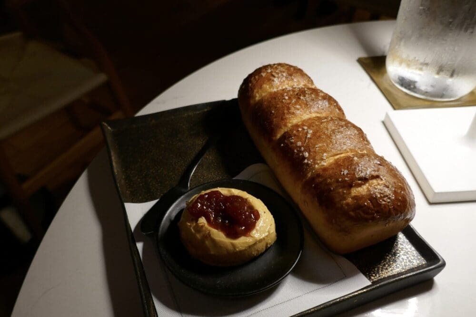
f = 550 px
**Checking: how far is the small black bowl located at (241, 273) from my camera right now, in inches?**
16.1 inches

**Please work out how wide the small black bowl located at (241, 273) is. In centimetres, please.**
10.8 centimetres

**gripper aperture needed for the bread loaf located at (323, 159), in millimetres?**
77 millimetres

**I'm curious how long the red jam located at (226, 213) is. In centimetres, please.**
5.0 centimetres

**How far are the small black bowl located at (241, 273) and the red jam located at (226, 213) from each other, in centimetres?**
4.7 centimetres

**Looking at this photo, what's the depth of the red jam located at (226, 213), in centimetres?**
42.1 centimetres

